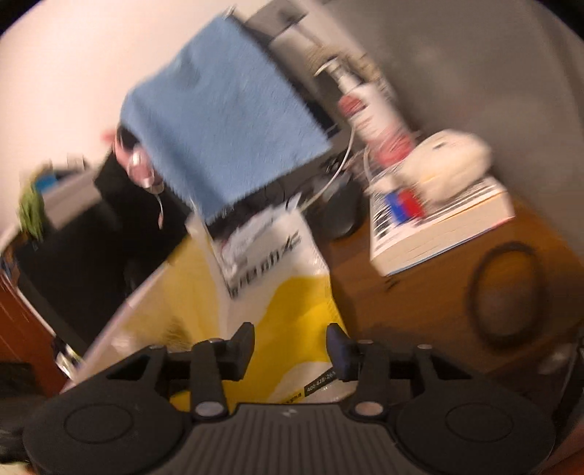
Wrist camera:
distant one of the blue towel at (222, 128), pixel (333, 265):
The blue towel at (222, 128).
which farther pixel (500, 320) vs the white plush toy at (449, 160):
The white plush toy at (449, 160).
line length the wooden counter at (419, 303) to pixel (69, 252):
76.4 centimetres.
pixel (470, 363) depth:
11.8 centimetres.
